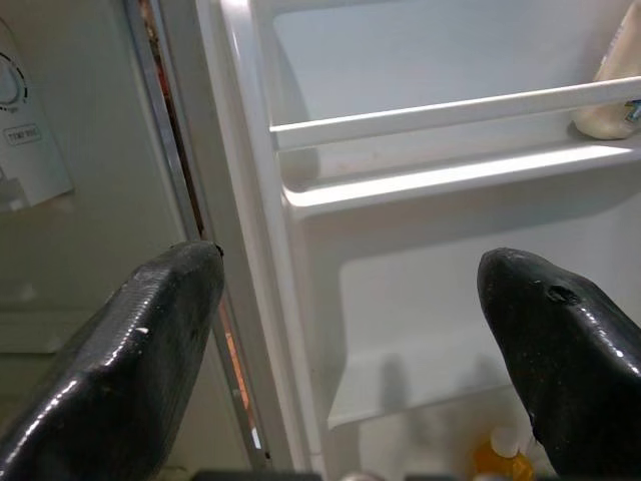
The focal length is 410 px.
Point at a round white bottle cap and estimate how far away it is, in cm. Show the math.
Position in the image: (504, 440)
Opposite edges: (491, 442), (518, 442)
Size in the image = 518 − 491 = 27 px
Real size ≈ 2.8 cm
Depth = focal length × real size ÷ size in the image = 410 × 2.8 ÷ 27 = 42.5 cm
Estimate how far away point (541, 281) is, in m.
0.076
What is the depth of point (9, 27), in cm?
27.3
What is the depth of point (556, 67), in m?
0.313
